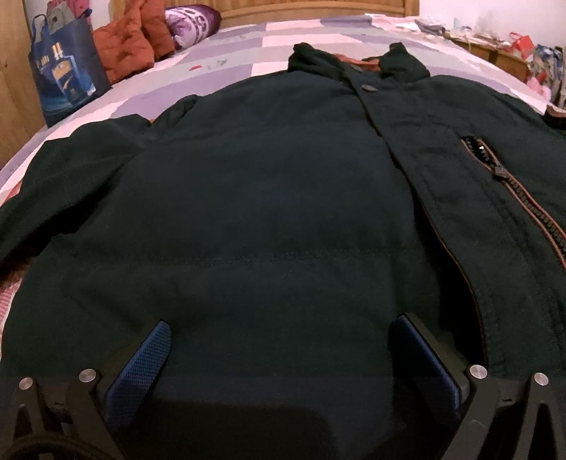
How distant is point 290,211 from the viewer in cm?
11.6

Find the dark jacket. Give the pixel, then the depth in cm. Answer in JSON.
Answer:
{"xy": [269, 197], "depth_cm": 12.3}

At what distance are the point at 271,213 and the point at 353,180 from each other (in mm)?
50

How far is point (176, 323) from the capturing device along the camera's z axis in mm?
94

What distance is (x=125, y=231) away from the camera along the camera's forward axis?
117mm

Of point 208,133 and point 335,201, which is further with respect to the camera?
point 208,133

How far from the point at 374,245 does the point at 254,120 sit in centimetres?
14.3

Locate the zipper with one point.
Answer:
(523, 197)

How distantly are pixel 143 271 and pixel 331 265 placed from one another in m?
0.100

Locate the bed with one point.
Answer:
(248,46)

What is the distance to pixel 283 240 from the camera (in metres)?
0.109

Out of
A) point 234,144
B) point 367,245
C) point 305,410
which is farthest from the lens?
point 234,144

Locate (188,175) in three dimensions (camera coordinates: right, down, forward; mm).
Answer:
(-58, -37, 132)

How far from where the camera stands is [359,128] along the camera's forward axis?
0.159 meters

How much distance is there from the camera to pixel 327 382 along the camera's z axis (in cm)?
7.6

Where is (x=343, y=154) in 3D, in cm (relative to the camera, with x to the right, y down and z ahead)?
(4.0, -5.0, 13.3)

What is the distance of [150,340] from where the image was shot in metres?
0.074

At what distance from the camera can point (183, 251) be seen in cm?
11.2

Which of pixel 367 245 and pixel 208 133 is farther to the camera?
pixel 208 133

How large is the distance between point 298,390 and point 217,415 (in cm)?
3.4
